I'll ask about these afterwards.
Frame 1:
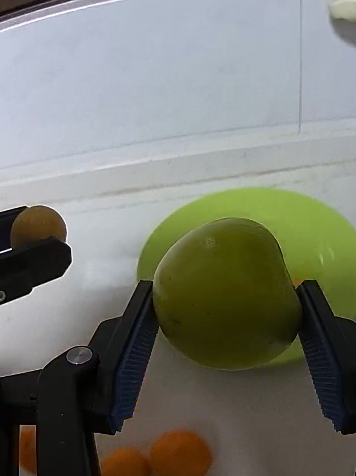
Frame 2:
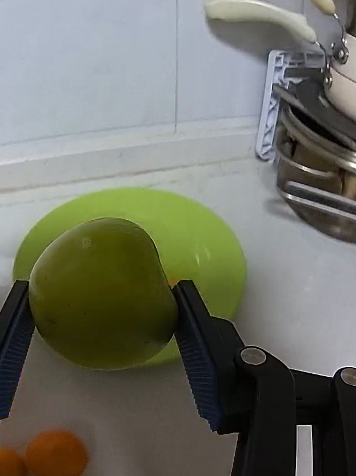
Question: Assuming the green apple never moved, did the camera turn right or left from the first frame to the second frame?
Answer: Right

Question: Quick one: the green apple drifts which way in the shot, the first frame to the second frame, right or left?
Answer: Left

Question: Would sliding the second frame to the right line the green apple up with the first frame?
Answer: Yes

